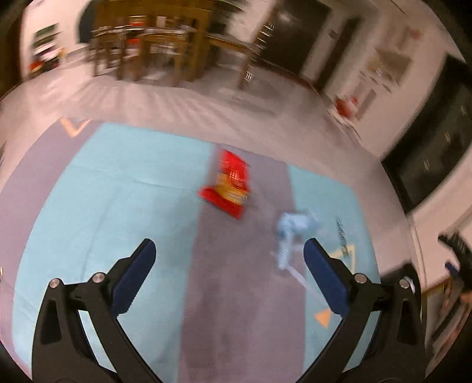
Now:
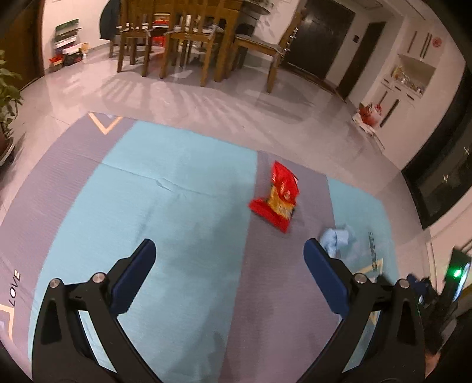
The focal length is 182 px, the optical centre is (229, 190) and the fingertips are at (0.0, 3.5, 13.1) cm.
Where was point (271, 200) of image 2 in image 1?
[220, 187]
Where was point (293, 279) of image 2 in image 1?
[248, 263]
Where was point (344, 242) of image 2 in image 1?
[303, 226]
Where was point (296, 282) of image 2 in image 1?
[251, 267]
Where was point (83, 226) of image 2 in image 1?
[53, 221]
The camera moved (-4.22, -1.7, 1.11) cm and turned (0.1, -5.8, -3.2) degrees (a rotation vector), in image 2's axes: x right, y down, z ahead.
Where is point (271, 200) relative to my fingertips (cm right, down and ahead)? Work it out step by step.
Same point in image 1: (220, 187)
Lens distortion: small
Without the rotation = (220, 187) rotated by (-0.1, 5.8, 3.2) degrees = (239, 187)
Parallax in x = 239 − 271 = -32 px
Pixels from centre = 239 − 229 = 10 px
Depth = (focal length × move right − pixels from centre × move ahead) ÷ parallax = (182 × (-4.22) − 10 × 1.11) ÷ (-32) = (-768.04 − 11.1) ÷ (-32) = -779.14 ÷ (-32) = 24.3 cm
Right of the camera ≈ 5.8 cm
Down from the camera ≈ 1.4 cm
From the fingertips = (right, down, depth) − fingertips = (5.8, 1.4, 24.3) − (0.0, 3.5, 13.1) = (5.8, -2.1, 11.2) cm
Between the fingers? no
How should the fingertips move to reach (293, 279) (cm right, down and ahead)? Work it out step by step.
Same point in image 1: (248, 263)
Lens distortion: too large to triangulate
Depth by eye ≈ 20.7 cm
Right of the camera ≈ 8.4 cm
Down from the camera ≈ 11.7 cm
From the fingertips = (right, down, depth) − fingertips = (8.4, 11.7, 20.7) − (0.0, 3.5, 13.1) = (8.4, 8.2, 7.6) cm
Between the fingers? no
